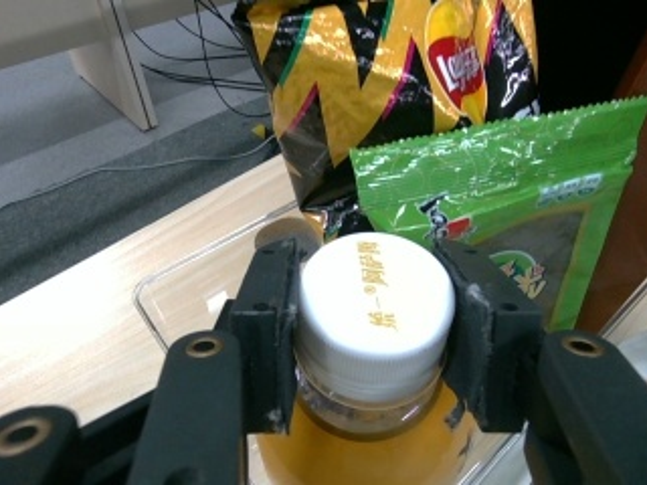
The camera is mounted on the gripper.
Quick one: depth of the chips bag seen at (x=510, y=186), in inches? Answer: 6.4 in
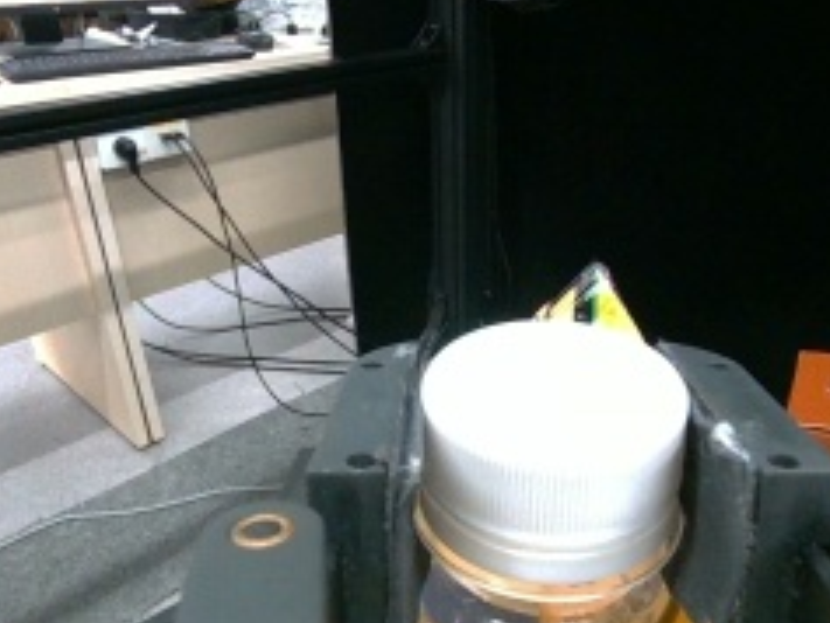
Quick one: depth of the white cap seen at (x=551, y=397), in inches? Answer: 3.4 in
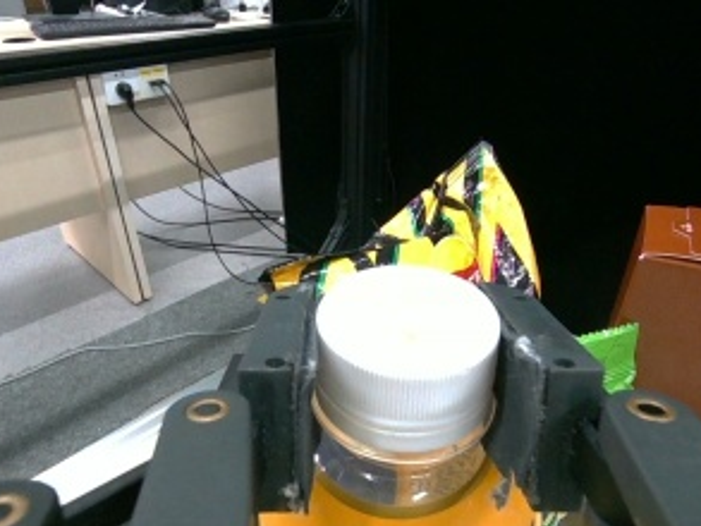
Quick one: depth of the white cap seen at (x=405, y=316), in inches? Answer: 3.4 in
